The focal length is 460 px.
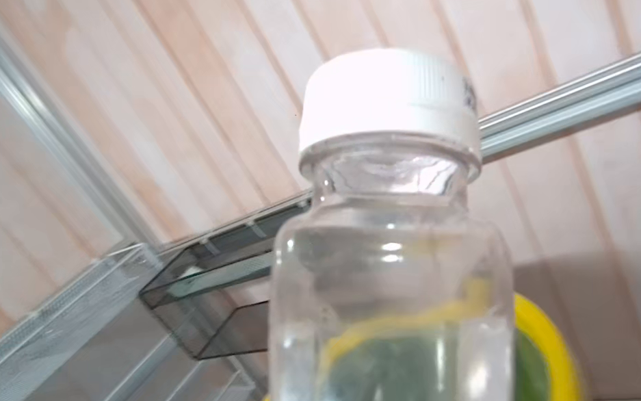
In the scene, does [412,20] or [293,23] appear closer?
[412,20]

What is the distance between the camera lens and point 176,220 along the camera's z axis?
825mm

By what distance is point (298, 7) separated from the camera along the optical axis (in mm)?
526

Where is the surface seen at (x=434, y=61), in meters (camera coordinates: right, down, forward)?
(0.018, -0.020, 0.073)

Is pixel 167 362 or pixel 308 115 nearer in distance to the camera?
pixel 308 115

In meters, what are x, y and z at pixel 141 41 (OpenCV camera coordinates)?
(-0.227, -0.192, 0.661)

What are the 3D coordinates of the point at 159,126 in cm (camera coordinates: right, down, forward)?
(-23.0, -9.8, 72.7)

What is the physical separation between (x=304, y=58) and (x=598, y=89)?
318mm

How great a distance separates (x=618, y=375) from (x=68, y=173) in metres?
0.867

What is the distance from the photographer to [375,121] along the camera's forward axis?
71mm

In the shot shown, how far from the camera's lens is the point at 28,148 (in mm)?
791

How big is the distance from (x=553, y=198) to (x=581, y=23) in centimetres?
16.9

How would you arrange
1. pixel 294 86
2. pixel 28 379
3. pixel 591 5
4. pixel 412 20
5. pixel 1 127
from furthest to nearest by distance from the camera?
pixel 1 127 → pixel 28 379 → pixel 294 86 → pixel 412 20 → pixel 591 5

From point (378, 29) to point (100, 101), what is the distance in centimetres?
47.4

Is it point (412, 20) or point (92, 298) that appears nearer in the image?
point (412, 20)

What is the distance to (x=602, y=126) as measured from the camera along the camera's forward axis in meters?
0.415

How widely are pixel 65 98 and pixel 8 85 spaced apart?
0.237 feet

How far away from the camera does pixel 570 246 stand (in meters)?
0.487

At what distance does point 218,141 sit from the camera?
68.4 cm

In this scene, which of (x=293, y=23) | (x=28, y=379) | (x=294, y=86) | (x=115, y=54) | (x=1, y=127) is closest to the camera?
(x=293, y=23)

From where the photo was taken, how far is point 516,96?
17.52 inches

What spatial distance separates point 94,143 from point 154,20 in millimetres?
279

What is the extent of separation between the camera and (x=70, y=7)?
0.694 metres
